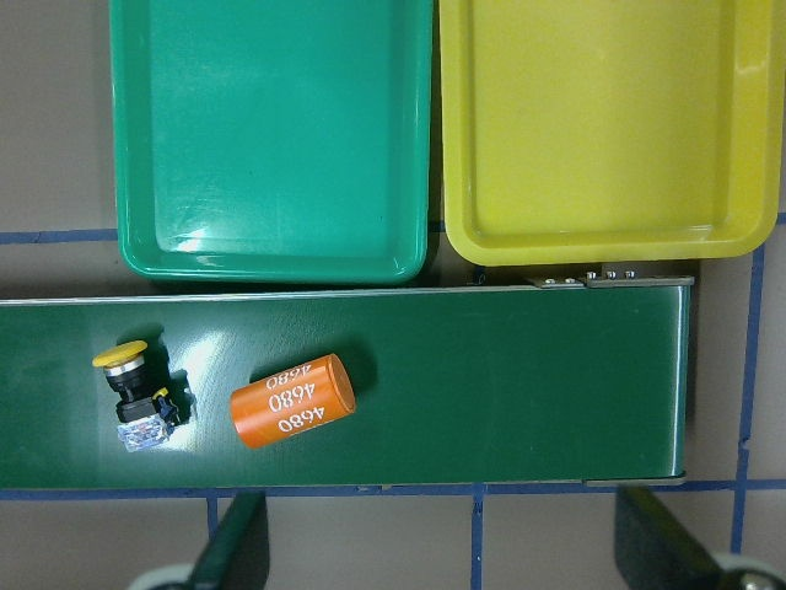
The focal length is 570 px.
Q: From the camera's view, which side of the orange cylinder at <301, 398> faces away from the yellow-capped button at <118, 355>, right or left, so a sideways reach there won't hit the yellow-capped button at <118, 355>?
A: right
Q: Starting at the orange cylinder at <301, 398> in the picture, which horizontal direction leads away from the yellow-capped button at <118, 355>, left or right?
A: right
